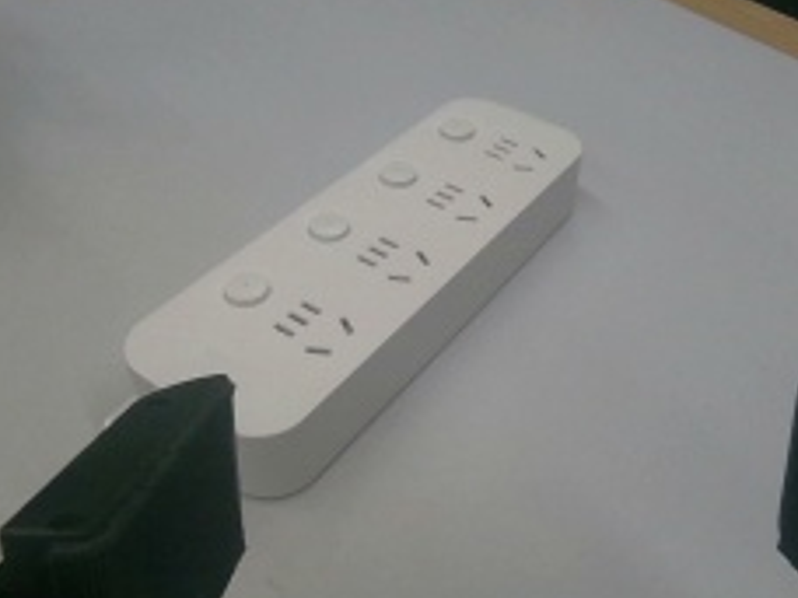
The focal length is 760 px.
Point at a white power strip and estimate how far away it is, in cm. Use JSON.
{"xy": [330, 309], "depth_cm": 24.6}
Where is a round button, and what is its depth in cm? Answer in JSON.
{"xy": [250, 288], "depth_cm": 24.8}
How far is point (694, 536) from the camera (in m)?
0.233
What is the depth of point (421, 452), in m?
0.248
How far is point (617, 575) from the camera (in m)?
0.223
